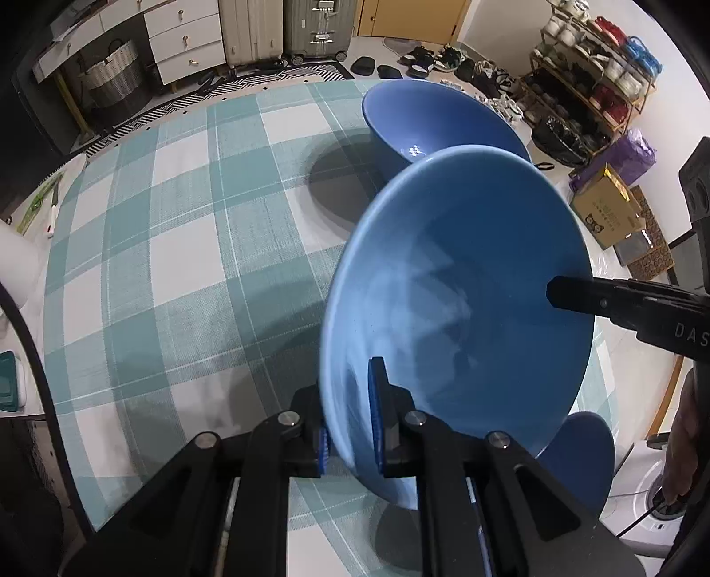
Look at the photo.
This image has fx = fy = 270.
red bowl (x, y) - Can't see any red bowl.
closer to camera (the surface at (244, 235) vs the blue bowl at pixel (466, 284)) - The blue bowl at pixel (466, 284).
